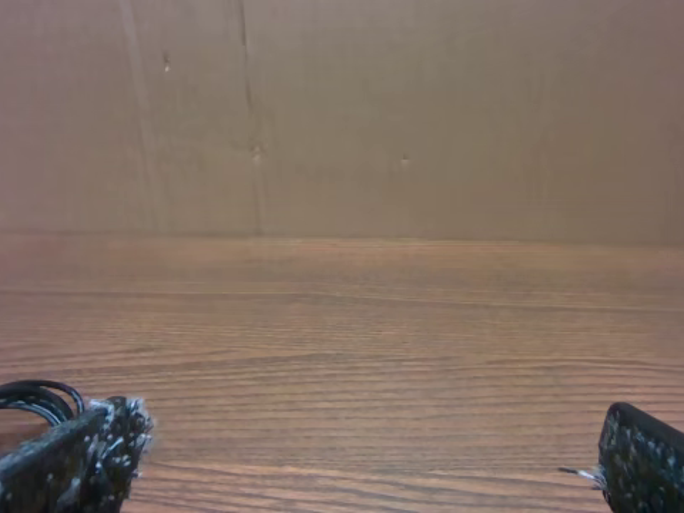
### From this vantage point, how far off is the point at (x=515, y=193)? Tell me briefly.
Estimated at 59.7 cm.

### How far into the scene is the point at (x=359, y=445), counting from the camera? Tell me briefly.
About 31.9 cm.

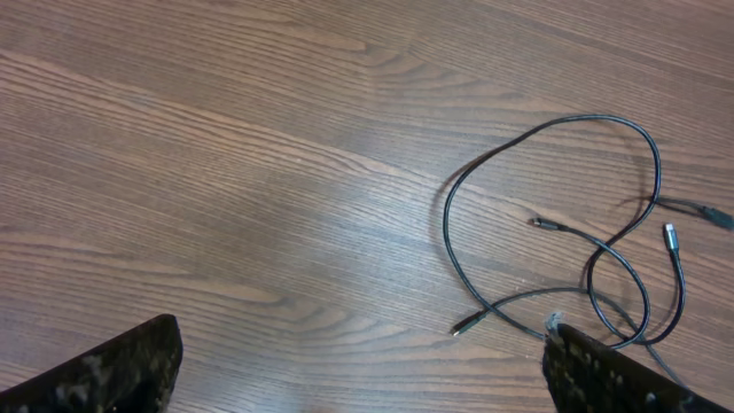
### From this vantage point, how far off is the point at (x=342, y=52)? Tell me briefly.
Estimated at 40.7 cm.

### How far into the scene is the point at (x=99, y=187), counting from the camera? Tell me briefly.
About 37.0 cm.

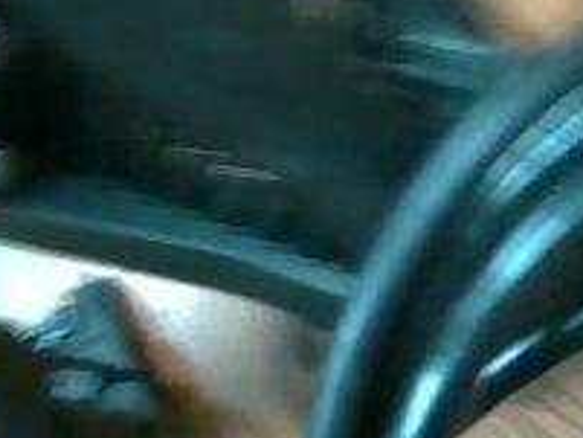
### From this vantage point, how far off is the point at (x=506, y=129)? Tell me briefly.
Estimated at 7.6 cm.

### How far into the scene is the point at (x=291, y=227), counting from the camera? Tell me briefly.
About 9.7 cm.

